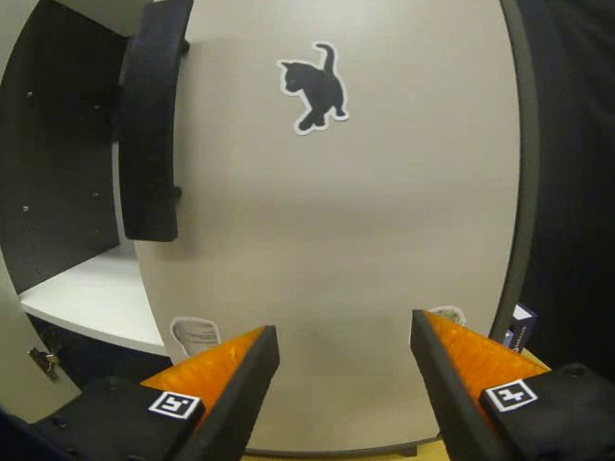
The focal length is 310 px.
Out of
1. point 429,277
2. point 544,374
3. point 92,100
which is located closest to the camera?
point 544,374

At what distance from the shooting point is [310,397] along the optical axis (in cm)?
21.3

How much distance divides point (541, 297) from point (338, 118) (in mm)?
1121

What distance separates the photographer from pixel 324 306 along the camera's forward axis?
0.604 feet

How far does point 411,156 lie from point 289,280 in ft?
0.36

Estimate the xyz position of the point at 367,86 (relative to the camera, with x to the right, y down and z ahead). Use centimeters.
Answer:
(3.3, -9.2, 14.7)

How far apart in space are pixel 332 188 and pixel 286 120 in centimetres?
5.0

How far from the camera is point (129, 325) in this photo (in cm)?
23.4

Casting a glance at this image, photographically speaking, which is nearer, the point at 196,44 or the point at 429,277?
the point at 196,44

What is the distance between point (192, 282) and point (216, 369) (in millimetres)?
83

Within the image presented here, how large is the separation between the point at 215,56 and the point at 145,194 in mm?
97

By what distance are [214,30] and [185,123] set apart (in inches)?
2.69

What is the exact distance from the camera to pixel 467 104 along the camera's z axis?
0.15 meters

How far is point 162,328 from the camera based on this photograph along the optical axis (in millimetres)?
188

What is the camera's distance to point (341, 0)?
13.0 centimetres

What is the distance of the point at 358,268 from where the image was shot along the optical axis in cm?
17.7

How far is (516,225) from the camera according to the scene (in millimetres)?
173

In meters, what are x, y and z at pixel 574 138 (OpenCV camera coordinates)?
(0.877, -0.315, 0.635)

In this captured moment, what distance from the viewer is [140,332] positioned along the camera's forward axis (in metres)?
0.23

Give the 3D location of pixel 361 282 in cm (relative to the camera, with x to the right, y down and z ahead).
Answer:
(3.2, 3.7, 18.0)

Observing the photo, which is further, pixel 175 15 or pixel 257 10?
pixel 257 10

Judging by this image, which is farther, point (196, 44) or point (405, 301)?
point (405, 301)

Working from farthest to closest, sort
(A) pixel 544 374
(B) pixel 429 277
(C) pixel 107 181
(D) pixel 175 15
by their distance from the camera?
(C) pixel 107 181 → (B) pixel 429 277 → (D) pixel 175 15 → (A) pixel 544 374
